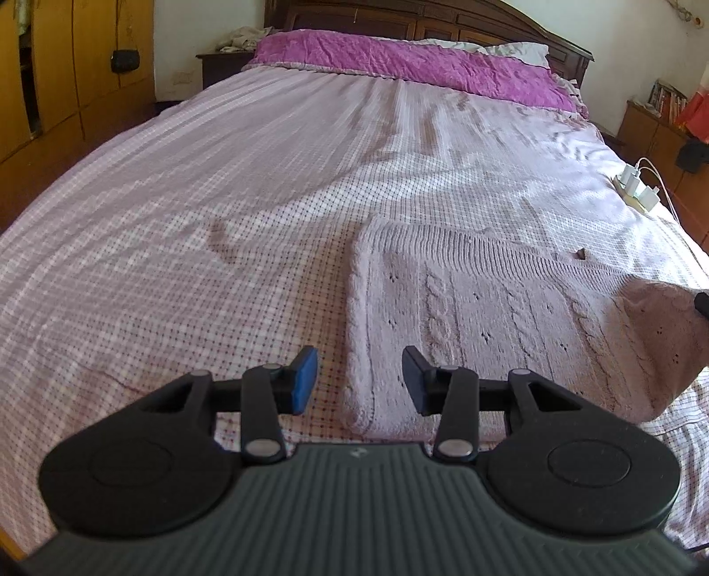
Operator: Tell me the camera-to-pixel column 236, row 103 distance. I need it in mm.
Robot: about 749 millimeters
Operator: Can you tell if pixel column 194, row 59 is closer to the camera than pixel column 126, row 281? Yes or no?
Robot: no
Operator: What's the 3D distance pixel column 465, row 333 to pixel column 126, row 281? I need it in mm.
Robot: about 319 millimeters
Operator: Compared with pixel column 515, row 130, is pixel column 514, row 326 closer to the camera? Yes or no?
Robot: yes
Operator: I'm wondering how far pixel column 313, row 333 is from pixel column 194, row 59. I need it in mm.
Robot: about 2477 millimeters
